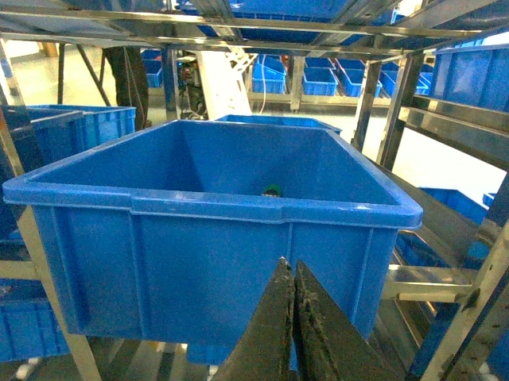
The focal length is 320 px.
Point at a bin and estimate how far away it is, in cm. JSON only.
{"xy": [165, 242], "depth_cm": 28.0}
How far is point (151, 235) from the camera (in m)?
0.278
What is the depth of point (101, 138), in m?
0.907
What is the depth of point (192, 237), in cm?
27.7
